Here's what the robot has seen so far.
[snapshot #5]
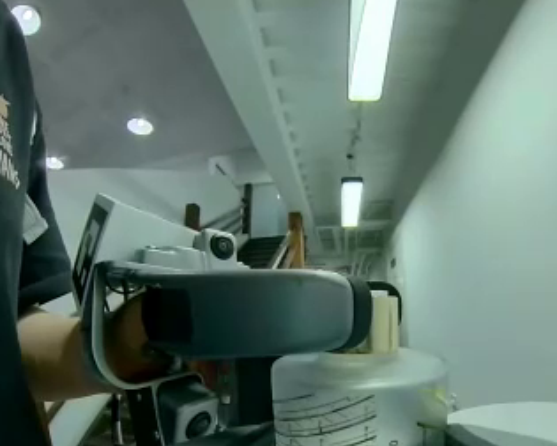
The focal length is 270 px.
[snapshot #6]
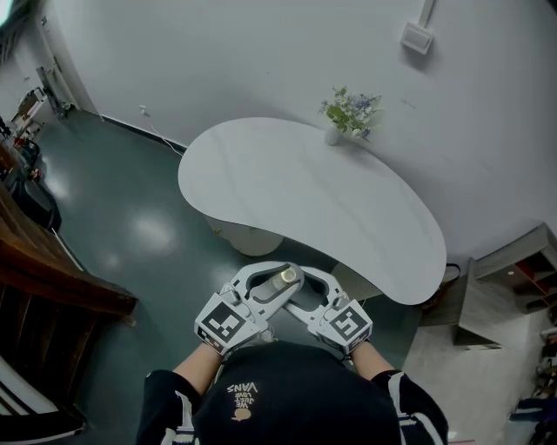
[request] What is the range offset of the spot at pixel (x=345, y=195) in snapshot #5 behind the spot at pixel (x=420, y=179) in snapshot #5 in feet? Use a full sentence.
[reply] With the spot at pixel (x=420, y=179) in snapshot #5 set to zero depth, the spot at pixel (x=345, y=195) in snapshot #5 sits at 2.0 ft.
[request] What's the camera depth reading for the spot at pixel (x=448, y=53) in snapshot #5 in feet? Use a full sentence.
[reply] The range from the camera to the spot at pixel (x=448, y=53) in snapshot #5 is 5.2 ft.
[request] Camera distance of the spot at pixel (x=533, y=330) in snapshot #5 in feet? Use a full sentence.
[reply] The z-distance from the camera to the spot at pixel (x=533, y=330) in snapshot #5 is 2.3 ft.
